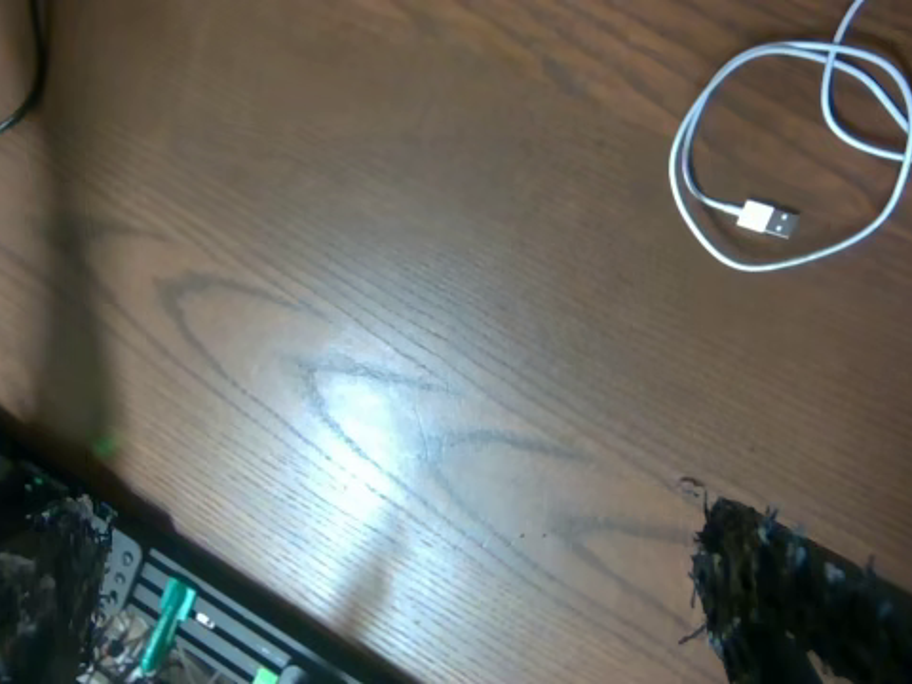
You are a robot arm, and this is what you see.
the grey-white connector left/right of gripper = right
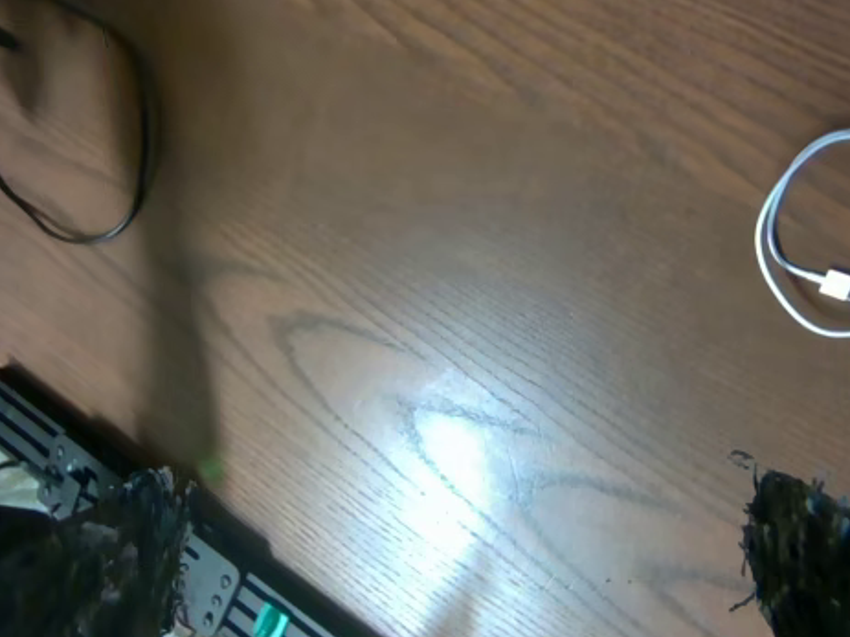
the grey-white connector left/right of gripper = right
